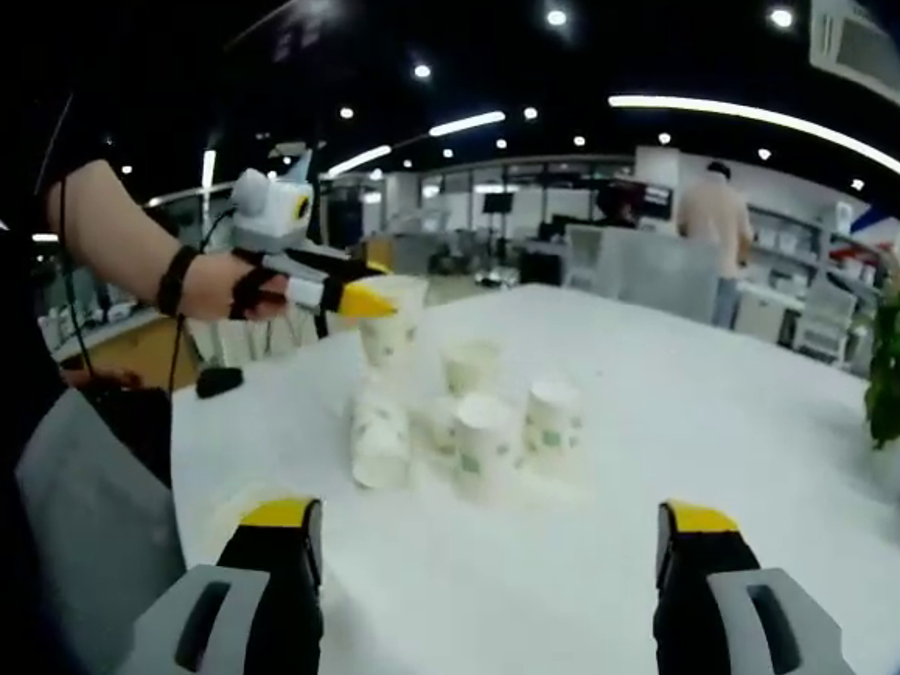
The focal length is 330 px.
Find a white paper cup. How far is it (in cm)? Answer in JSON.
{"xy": [471, 361], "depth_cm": 36.8}
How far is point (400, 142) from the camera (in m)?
4.47
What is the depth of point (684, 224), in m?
1.85
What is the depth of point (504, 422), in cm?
26.1
